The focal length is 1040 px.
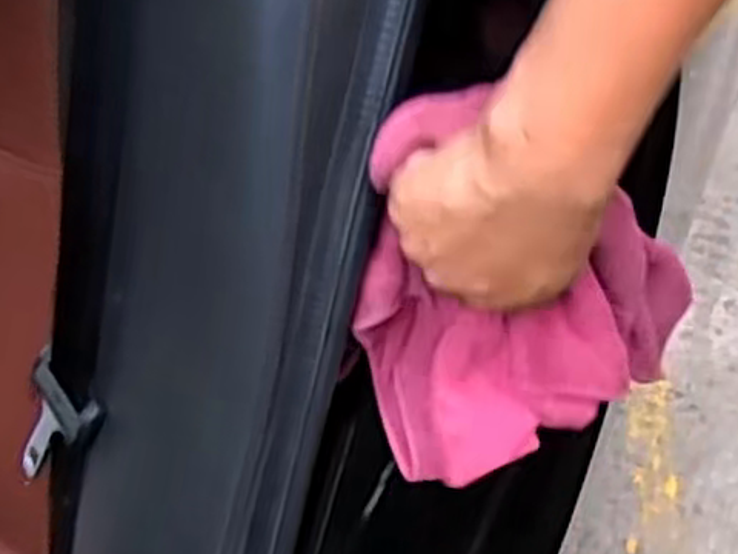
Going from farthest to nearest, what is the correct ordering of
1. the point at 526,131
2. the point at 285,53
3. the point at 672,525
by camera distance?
the point at 672,525 > the point at 285,53 > the point at 526,131

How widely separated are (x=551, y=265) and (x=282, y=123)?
0.15m

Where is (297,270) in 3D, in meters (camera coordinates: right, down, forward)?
(-0.035, -0.003, 0.516)

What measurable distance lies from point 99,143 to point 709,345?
116.5 centimetres

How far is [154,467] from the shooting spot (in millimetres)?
584

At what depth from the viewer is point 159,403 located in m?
0.57

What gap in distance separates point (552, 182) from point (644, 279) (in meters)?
0.16

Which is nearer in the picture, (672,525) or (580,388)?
(580,388)

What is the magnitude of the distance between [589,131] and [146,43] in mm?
239

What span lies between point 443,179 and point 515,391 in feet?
0.53

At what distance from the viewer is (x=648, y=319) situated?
0.55 metres

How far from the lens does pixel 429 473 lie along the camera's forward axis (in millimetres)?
593

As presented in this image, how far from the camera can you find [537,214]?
0.42m

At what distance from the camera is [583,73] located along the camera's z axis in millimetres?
378

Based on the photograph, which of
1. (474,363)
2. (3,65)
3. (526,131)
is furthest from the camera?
(3,65)

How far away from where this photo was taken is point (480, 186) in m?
0.42

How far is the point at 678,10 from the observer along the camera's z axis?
360 mm

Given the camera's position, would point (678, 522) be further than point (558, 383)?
Yes

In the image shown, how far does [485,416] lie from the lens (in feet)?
1.82

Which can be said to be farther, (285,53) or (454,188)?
(285,53)

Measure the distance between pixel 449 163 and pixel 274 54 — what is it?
108 millimetres

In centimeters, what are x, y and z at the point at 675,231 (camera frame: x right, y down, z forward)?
(48.5, -7.2, 163.5)

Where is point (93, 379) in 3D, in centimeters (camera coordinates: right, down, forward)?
(-15.5, 5.7, 58.4)
